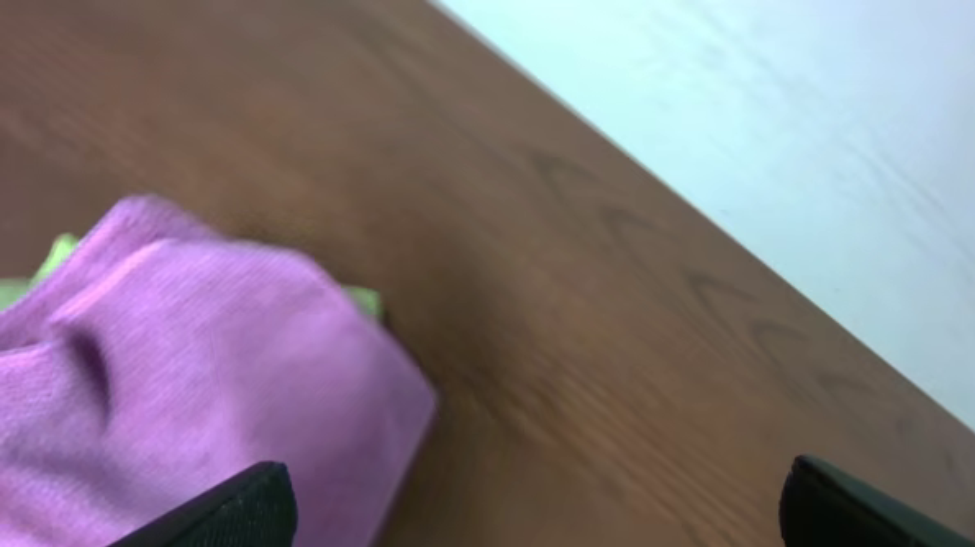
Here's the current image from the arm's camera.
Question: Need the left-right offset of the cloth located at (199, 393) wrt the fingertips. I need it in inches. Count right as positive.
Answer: -4.7

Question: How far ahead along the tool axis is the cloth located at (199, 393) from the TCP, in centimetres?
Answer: 8.6

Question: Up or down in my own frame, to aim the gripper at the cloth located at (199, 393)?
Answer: down

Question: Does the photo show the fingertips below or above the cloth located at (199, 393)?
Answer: below

